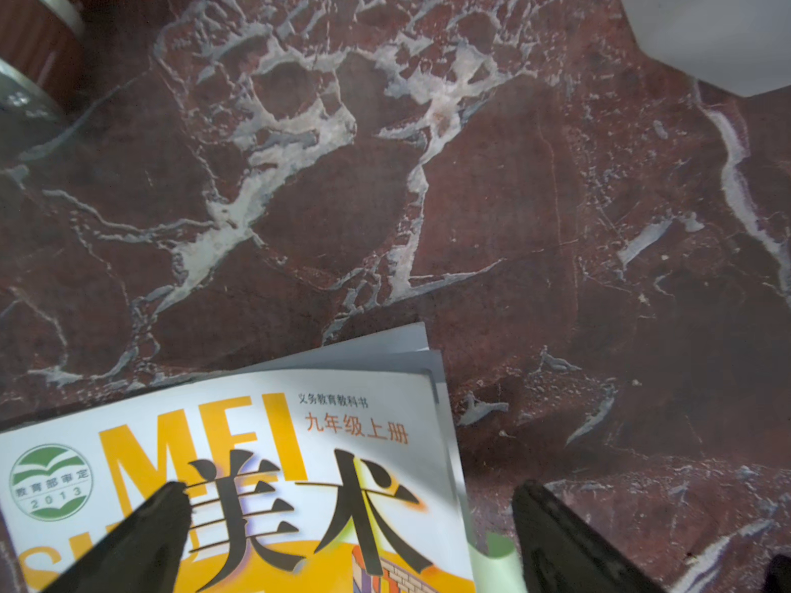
1. To line the pale green sticky note at [498, 569] up horizontally with the book at [309, 445] in the image, which way should it slide, right or left?
left
2. To check whether a tray fits between them, you run a ruler from the book at [309, 445] toward the pale green sticky note at [498, 569]. Which way in the picture does it point, right or left?
right
